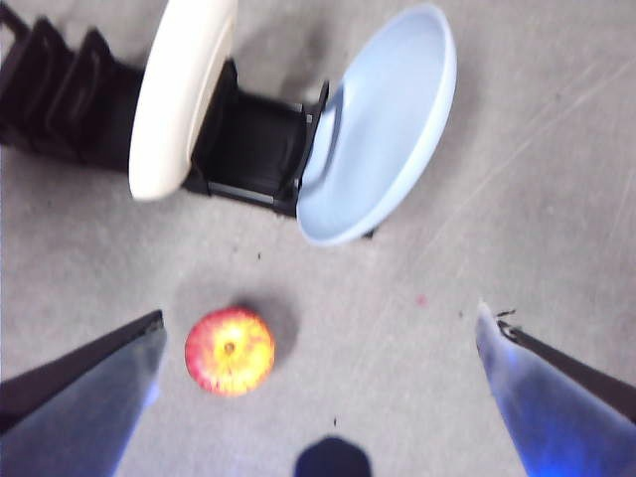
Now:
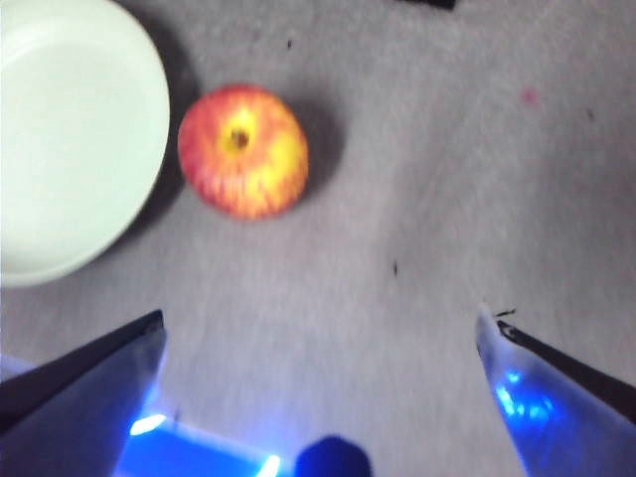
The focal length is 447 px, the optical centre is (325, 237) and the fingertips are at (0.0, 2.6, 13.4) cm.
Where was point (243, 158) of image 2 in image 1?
[233, 363]
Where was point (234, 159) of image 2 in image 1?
[226, 364]
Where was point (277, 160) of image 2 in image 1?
[256, 364]
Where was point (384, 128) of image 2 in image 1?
[326, 319]
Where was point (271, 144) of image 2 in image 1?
[252, 353]
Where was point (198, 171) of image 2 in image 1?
[200, 373]
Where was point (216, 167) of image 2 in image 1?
[213, 370]
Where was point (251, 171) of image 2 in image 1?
[238, 373]
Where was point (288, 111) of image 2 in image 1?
[263, 328]
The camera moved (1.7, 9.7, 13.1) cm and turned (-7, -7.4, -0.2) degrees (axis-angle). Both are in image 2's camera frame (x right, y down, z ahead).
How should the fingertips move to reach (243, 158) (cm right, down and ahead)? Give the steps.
Match in image 1: (233, 363)
Lens distortion: small
With the camera's turn undone = (233, 363) rotated by (7, 7.4, 0.2) degrees = (293, 304)
Parallax in y = 304 − 158 = 146 px
Pixels from centre = 304 − 237 = 67 px
Depth = (focal length × move down − pixels from centre × move ahead) / parallax = (447 × 9.7 − 67 × 13.1) / 146 = (4335.9 − 877.7) / 146 = 3458.2 / 146 = 23.7 cm
Right of the camera = (x − centre x) × depth / focal length = (243 − 325) × 23.7 / 447 = -4.3 cm
Down from the camera = (y − centre y) × depth / focal length = (158 − 237) × 23.7 / 447 = -4.2 cm
From the fingertips = (right, down, depth) − fingertips = (-4.3, -4.2, 23.7) − (0.0, 2.6, 13.4) = (-4.3, -6.8, 10.3) cm
Would closing now pinch that exact spot? no
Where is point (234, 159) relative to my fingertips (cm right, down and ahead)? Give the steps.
Match in image 1: (226, 364)
Lens distortion: small
With the camera's turn undone = (226, 364) rotated by (7, 7.4, 0.2) degrees = (287, 305)
Parallax in y = 305 − 159 = 146 px
Pixels from centre = 305 − 237 = 68 px
Depth = (focal length × move down − pixels from centre × move ahead) / parallax = (447 × 9.7 − 68 × 13.1) / 146 = (4335.9 − 890.8) / 146 = 3445.1 / 146 = 23.6 cm
Right of the camera = (x − centre x) × depth / focal length = (234 − 325) × 23.6 / 447 = -4.8 cm
Down from the camera = (y − centre y) × depth / focal length = (159 − 237) × 23.6 / 447 = -4.1 cm
From the fingertips = (right, down, depth) − fingertips = (-4.8, -4.1, 23.6) − (0.0, 2.6, 13.4) = (-4.8, -6.7, 10.2) cm
Would closing now pinch that exact spot? no
